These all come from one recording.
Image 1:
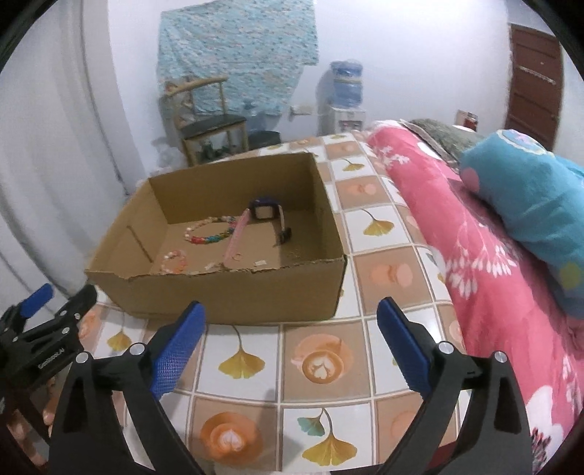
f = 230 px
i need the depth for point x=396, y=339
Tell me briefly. 8.4 cm from the camera.
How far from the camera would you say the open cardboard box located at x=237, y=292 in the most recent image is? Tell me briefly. About 20.3 cm.
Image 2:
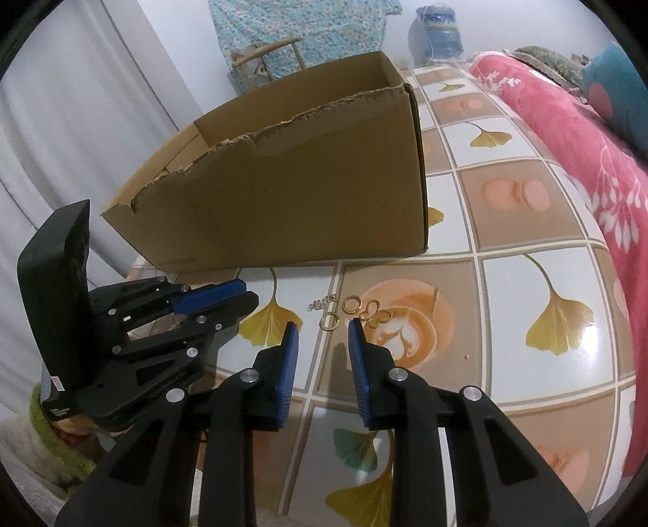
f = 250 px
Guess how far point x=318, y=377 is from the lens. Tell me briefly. Looks like 13.8 cm.
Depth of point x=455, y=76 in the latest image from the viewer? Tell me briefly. Somewhere near 31.4 cm.
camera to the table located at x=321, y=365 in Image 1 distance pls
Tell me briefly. 21.5 cm from the camera.
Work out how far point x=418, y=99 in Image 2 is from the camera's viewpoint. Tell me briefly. I'd estimate 31.6 cm.
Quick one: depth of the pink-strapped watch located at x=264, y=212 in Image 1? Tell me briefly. It's about 37.2 cm away.
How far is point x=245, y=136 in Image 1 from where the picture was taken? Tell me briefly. Close to 127.5 cm.
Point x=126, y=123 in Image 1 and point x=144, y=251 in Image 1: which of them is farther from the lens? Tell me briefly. point x=126, y=123 in Image 1
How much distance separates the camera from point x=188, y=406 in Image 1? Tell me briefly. I'd estimate 18.1 cm.
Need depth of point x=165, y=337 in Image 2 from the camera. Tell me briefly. Depth: 12.4 cm.
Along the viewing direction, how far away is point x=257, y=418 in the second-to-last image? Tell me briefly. About 17.5 cm.
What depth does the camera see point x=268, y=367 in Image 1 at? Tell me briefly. 21.8 cm.
